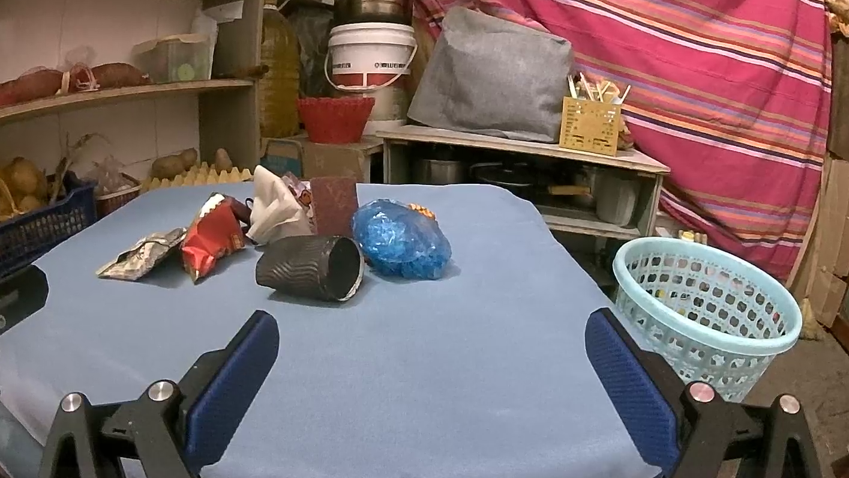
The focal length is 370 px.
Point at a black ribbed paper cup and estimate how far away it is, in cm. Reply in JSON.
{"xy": [307, 265], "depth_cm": 29.8}
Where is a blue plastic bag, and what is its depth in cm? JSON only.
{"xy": [400, 241], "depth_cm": 34.8}
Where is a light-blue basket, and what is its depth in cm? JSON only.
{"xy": [704, 308], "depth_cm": 41.2}
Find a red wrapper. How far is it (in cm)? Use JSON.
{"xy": [213, 235], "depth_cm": 35.4}
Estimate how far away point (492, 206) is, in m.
0.598
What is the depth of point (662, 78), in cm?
102.4
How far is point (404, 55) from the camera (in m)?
1.171
